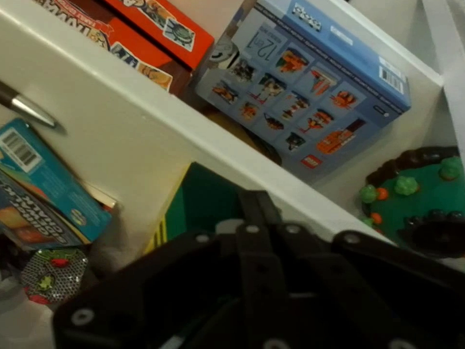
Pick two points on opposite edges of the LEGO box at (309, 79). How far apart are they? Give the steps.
Real size ~ 14.3 cm
Edge pixels: (261, 136), (349, 33)
Size in the image = sqrt((349 - 261)**2 + (136 - 33)**2) = 135 px
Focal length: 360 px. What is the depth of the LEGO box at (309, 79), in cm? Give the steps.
Distance = focal length * real size / size in the image = 360 * 14.3 / 135 = 38.1 cm
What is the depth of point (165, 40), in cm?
38.1
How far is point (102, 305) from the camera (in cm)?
8.9
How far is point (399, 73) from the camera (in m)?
0.379
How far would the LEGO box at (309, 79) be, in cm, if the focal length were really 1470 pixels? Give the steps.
Distance = focal length * real size / size in the image = 1470 * 14.3 / 135 = 155.7 cm
